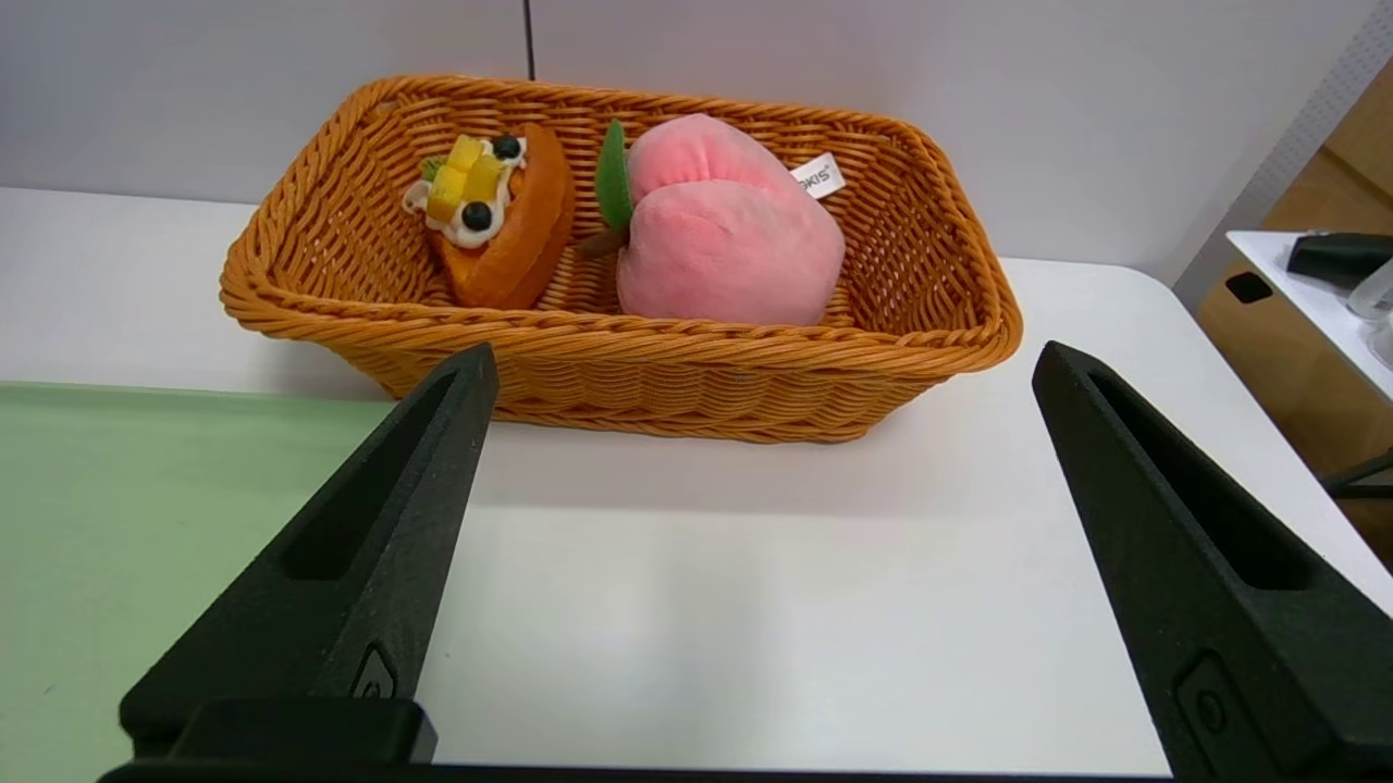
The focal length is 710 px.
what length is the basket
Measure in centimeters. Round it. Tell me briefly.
That's around 29 cm.

